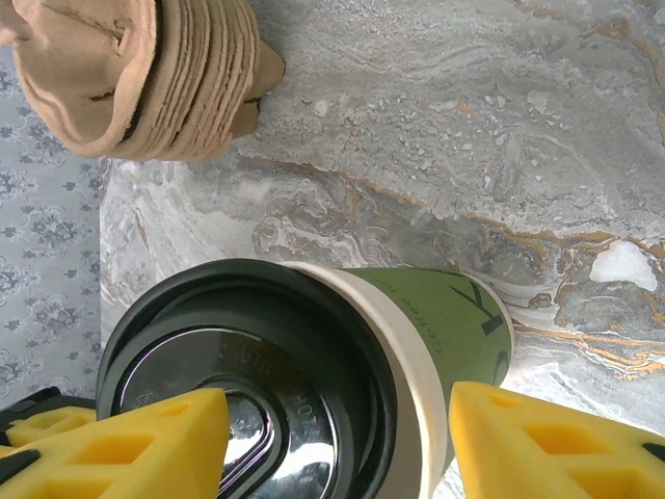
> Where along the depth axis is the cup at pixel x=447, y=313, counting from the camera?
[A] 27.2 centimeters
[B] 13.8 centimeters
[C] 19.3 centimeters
B
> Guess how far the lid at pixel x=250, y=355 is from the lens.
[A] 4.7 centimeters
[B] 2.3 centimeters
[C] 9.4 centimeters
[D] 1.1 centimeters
C
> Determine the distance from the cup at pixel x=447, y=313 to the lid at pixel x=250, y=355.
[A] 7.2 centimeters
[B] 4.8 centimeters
A
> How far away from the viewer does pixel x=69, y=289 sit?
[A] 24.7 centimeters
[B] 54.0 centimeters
B
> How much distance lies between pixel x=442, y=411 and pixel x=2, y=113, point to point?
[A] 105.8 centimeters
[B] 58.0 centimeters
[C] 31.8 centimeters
B
